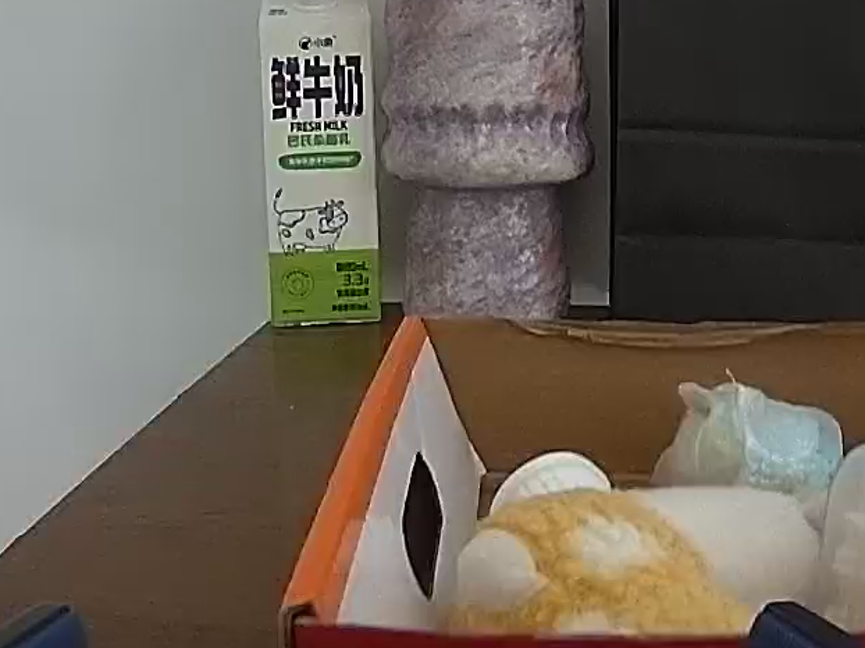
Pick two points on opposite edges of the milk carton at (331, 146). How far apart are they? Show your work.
Physical size ≈ 7.3 cm
Edge pixels: (266, 149), (377, 145)
Size in pixels = √((377 − 266)² + (149 − 145)²) = 111 px
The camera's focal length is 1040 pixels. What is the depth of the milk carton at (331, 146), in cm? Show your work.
Distance from the camera = focal length × physical size ÷ size in pixels = 1040 × 7.3 ÷ 111 = 68.4 cm
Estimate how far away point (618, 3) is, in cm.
59.9
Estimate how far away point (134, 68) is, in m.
0.774
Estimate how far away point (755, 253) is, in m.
0.617
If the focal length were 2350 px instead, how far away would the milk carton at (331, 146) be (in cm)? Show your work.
Distance from the camera = focal length × physical size ÷ size in pixels = 2350 × 7.3 ÷ 111 = 154.5 cm
